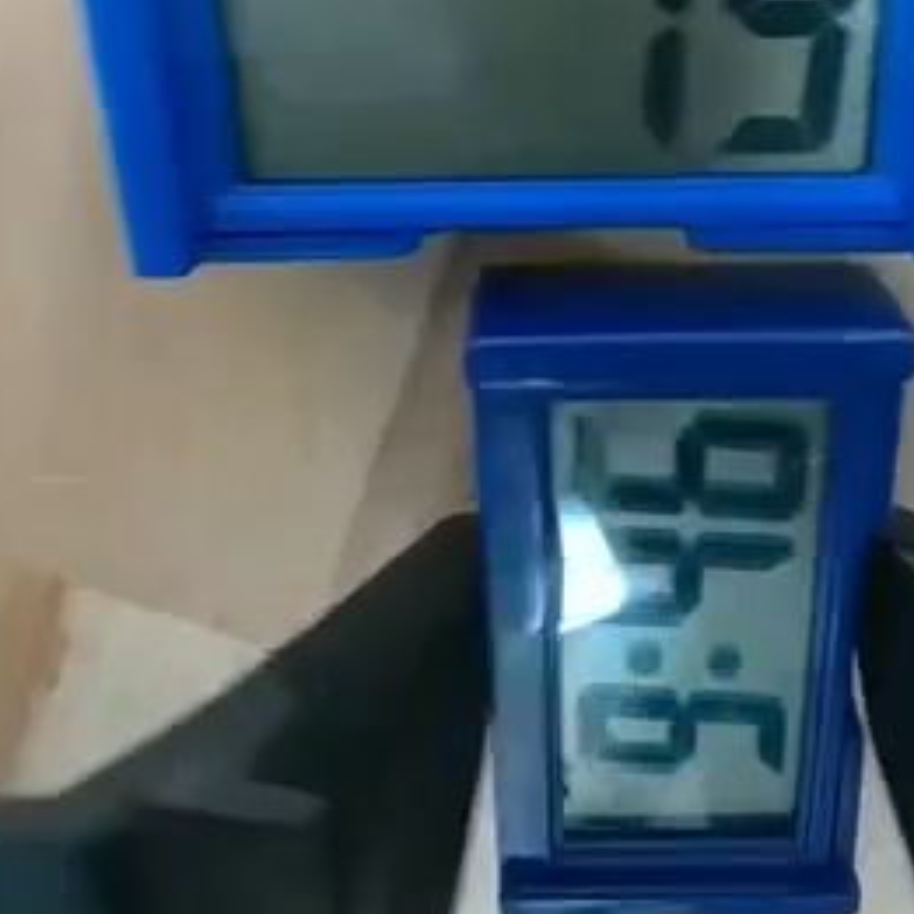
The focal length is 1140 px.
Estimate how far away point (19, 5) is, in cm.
9.0
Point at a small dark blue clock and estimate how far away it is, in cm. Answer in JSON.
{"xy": [691, 386], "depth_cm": 8.4}
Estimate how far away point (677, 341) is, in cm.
8.3
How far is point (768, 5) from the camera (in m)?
0.078
